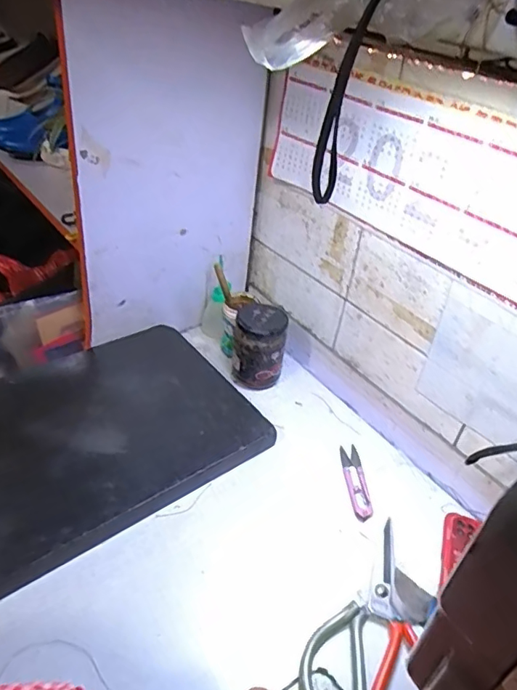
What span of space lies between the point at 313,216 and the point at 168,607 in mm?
477

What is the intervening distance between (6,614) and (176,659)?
0.153m

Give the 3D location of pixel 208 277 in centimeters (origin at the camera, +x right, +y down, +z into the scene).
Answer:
(-7.1, -9.7, 74.4)

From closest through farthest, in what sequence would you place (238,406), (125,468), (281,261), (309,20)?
(309,20) < (125,468) < (238,406) < (281,261)

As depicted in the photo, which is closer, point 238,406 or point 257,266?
point 238,406

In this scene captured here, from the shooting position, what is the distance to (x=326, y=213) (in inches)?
26.00

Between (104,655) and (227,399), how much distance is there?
0.300 metres

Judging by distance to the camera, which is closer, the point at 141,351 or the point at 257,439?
the point at 257,439

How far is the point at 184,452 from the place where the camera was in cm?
56.5

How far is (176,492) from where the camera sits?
53.6cm

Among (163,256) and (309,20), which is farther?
(163,256)

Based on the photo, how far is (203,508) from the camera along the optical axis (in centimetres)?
54.3

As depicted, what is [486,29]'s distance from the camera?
25.2cm

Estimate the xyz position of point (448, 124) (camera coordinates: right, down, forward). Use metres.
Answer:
(0.176, -0.205, 0.485)

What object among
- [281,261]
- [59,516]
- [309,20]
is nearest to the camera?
[309,20]

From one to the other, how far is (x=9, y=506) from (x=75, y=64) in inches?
16.16

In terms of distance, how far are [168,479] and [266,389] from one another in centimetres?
20.5

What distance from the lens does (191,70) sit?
561 millimetres

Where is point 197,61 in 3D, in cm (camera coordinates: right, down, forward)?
(-6.5, -30.2, 55.7)

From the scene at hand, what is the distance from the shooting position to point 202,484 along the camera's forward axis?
0.551m

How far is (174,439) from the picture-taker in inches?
22.79

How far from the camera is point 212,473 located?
55.9 centimetres

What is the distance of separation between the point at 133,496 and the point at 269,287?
0.387m
